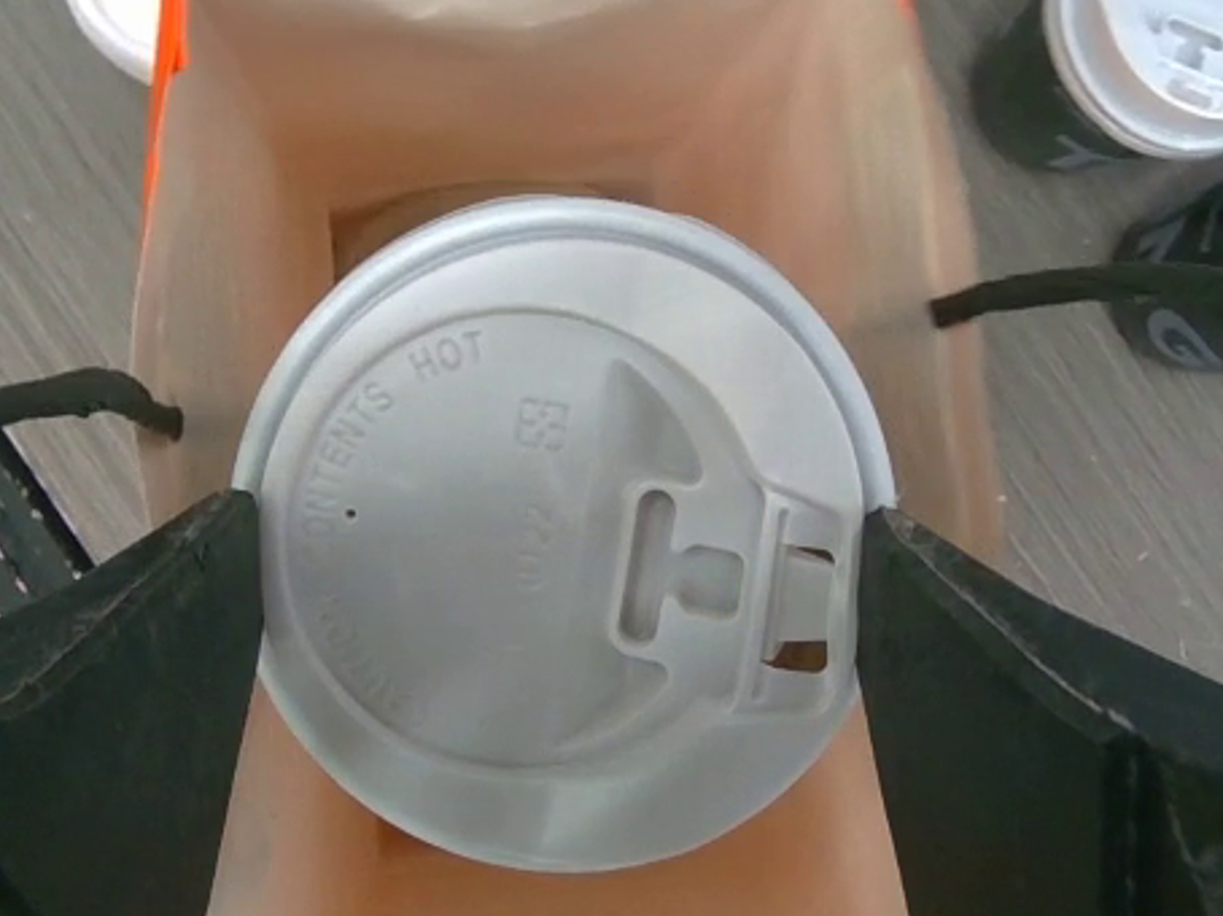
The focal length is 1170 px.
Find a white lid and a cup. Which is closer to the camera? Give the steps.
White lid: pixel (567, 459), depth ≈ 14.1 cm
Cup: pixel (1154, 55), depth ≈ 35.4 cm
Depths: 14.1 < 35.4
Closer: white lid
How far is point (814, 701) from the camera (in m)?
0.139
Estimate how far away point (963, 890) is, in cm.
10.4
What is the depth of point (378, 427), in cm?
14.2
